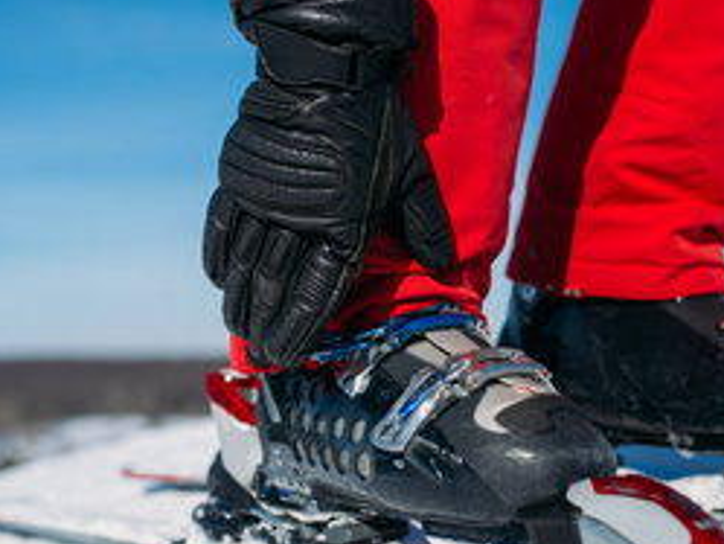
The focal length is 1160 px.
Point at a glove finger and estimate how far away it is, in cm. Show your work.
Location: (242, 274)
Opposite edges: (234, 333), (251, 219)
Apparent span = √((251 - 234)² + (333 - 219)²) = 115 px
Actual span ≈ 8.0 cm
Depth = focal length × actual span / apparent span = 1160 × 8.0 / 115 = 80.7 cm
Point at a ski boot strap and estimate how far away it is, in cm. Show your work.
Location: (449, 391)
Opposite edges: (373, 432), (521, 353)
Apparent span = √((521 - 373)² + (432 - 353)²) = 168 px
Actual span ≈ 11.1 cm
Depth = focal length × actual span / apparent span = 1160 × 11.1 / 168 = 76.6 cm
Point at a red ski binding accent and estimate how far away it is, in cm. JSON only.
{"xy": [693, 522], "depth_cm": 65.7}
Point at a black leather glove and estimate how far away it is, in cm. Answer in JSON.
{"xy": [321, 152], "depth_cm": 75.8}
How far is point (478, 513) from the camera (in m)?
0.74
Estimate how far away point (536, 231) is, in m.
1.09
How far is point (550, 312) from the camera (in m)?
1.06
